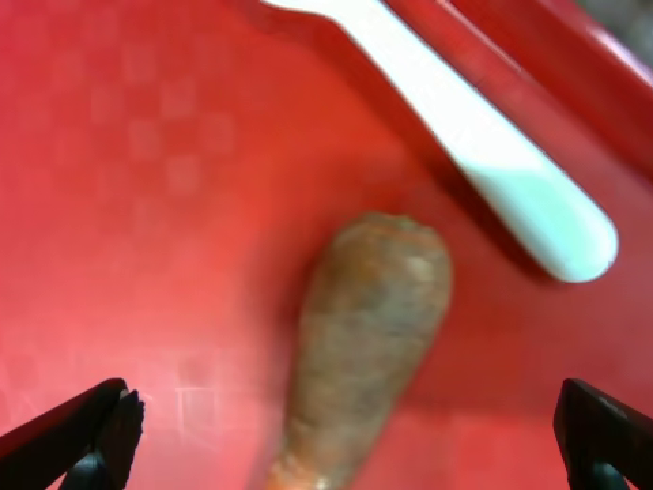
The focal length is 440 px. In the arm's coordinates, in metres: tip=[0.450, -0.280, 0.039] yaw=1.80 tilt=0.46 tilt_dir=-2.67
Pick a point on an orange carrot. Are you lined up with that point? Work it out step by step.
Orange carrot: pixel (367, 327)
Spot straight below the gripper: (346, 394)
Offset right in the image ≈ 0.005 m
Offset up in the image ≈ 0.016 m
Image right, in the arm's axes = (cos(yaw), sin(yaw)) = (cos(1.80), sin(1.80)) = (-0.227, 0.974)
Image up, in the arm's axes = (-sin(yaw), cos(yaw)) = (-0.974, -0.227)
Move = offset right * image right + offset up * image up = 0.005 * (-0.227, 0.974) + 0.016 * (-0.974, -0.227) = (-0.017, 0.001) m
Goal = tip + move = (0.450, -0.280) + (-0.017, 0.001) = (0.433, -0.279) m
Length of the move = sqrt((-0.017)^2 + 0.001^2) = 0.017 m
Lined up (within 0.02 m)? 0.017 < 0.02, so yes
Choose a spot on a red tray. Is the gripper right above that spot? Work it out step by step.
Red tray: pixel (76, 204)
Spot straight below the gripper: (346, 394)
Offset right in the image ≈ -0.092 m
Offset up in the image ≈ 0.046 m
Image right, in the arm's axes = (cos(yaw), sin(yaw)) = (cos(1.80), sin(1.80)) = (-0.227, 0.974)
Image up, in the arm's axes = (-sin(yaw), cos(yaw)) = (-0.974, -0.227)
Move = offset right * image right + offset up * image up = -0.092 * (-0.227, 0.974) + 0.046 * (-0.974, -0.227) = (-0.024, -0.100) m
Goal = tip + move = (0.450, -0.280) + (-0.024, -0.100) = (0.426, -0.380) m
Length of the move = sqrt((-0.024)^2 + (-0.100)^2) = 0.103 m
Lined up (within 0.02 m)? 0.103 >= 0.02, so no
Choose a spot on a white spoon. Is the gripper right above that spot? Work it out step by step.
White spoon: pixel (483, 157)
Spot straight below the gripper: (346, 394)
Offset right in the image ≈ 0.034 m
Offset up in the image ≈ 0.059 m
Image right, in the arm's axes = (cos(yaw), sin(yaw)) = (cos(1.80), sin(1.80)) = (-0.227, 0.974)
Image up, in the arm's axes = (-sin(yaw), cos(yaw)) = (-0.974, -0.227)
Move = offset right * image right + offset up * image up = 0.034 * (-0.227, 0.974) + 0.059 * (-0.974, -0.227) = (-0.065, 0.020) m
Goal = tip + move = (0.450, -0.280) + (-0.065, 0.020) = (0.385, -0.260) m
Length of the move = sqrt((-0.065)^2 + 0.020^2) = 0.068 m
Lined up (within 0.02 m)? 0.068 >= 0.02, so no
